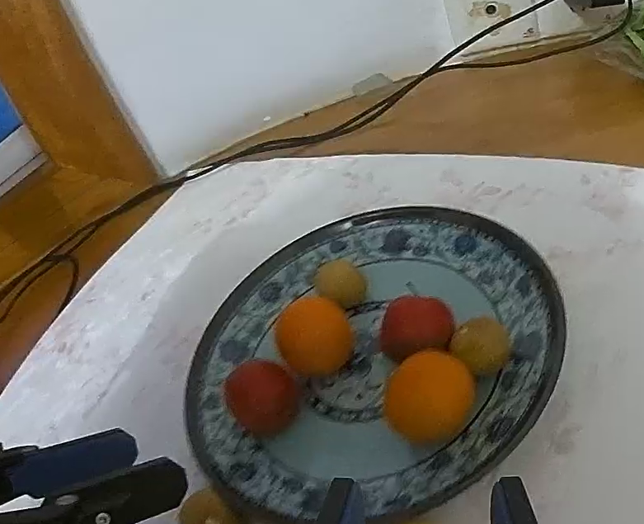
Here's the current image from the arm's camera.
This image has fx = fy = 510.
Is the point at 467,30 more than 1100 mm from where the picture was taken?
Nope
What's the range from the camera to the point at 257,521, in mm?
189 mm
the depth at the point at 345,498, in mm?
102 mm
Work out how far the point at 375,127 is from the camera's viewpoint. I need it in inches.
16.9 in
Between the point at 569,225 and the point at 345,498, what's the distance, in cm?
20.8 cm
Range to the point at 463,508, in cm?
16.2 cm
